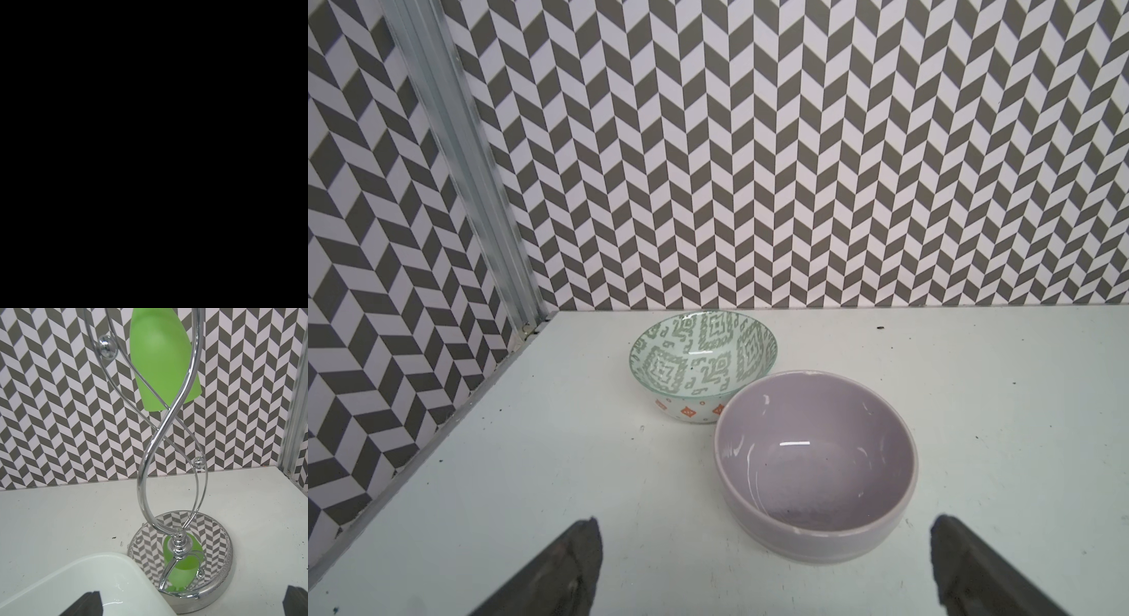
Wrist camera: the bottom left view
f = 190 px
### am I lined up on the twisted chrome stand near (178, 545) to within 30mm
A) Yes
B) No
B)

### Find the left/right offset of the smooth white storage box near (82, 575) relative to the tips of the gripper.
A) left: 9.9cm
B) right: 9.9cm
A)

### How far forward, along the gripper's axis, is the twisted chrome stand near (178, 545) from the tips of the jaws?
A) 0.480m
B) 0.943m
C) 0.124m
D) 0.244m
C)

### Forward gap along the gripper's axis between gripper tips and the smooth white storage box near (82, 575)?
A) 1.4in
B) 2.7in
B)

